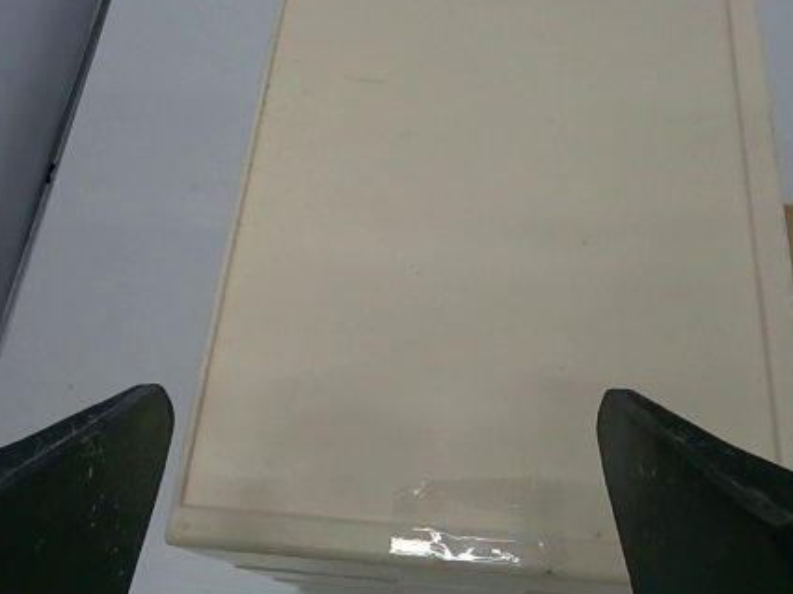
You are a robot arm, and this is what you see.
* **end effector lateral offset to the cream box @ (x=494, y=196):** right by 3.1 cm
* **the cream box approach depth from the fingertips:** 9.0 cm
